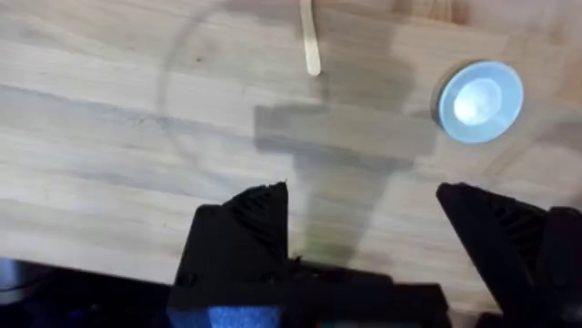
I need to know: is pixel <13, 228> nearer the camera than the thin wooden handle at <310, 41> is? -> no
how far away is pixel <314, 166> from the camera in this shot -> 36.5 centimetres
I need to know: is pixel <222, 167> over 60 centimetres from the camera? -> no
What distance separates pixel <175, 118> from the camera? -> 35.2 centimetres
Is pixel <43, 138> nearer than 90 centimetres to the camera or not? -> yes
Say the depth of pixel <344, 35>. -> 31.7 centimetres
